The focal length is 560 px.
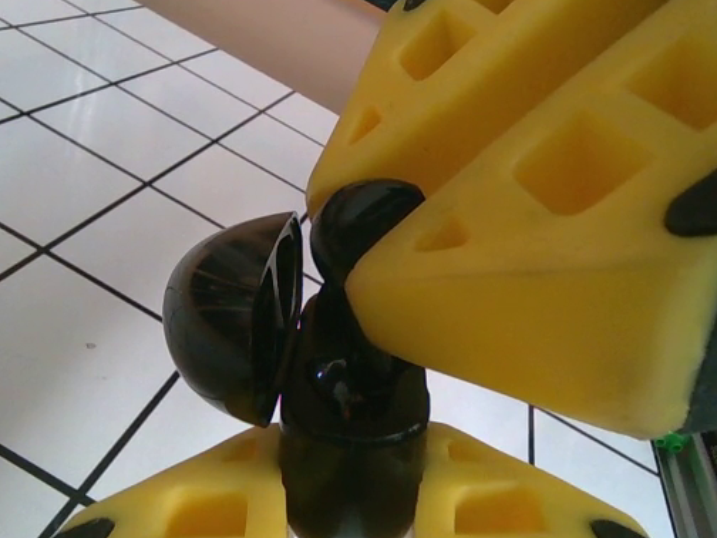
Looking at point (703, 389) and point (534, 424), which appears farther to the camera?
point (534, 424)

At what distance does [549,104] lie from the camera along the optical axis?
0.06m

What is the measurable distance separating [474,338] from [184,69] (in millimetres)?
555

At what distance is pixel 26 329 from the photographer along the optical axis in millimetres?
255

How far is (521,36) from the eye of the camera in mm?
70

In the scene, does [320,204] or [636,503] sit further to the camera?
[636,503]

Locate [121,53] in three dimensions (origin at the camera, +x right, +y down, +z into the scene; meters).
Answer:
(-0.221, -0.201, 0.508)

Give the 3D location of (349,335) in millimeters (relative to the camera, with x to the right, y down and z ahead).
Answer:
(-1, 9, 78)

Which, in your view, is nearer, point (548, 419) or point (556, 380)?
point (556, 380)

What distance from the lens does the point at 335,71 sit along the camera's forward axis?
66.7 centimetres

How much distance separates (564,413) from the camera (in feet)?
0.22

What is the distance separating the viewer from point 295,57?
670 mm

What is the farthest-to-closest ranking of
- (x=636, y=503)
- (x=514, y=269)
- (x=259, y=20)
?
(x=259, y=20)
(x=636, y=503)
(x=514, y=269)

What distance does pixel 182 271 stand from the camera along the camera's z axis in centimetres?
8.0

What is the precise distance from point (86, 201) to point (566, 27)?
0.33 m

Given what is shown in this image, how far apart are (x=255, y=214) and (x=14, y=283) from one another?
6.87 inches

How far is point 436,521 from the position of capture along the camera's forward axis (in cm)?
6.4

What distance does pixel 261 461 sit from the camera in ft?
0.25

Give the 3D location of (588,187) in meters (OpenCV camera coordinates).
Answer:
(0.025, -0.009, 0.062)

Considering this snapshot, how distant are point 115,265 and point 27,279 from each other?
47 millimetres

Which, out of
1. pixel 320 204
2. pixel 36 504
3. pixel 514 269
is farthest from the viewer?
pixel 36 504

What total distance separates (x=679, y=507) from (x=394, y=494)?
1.262 feet
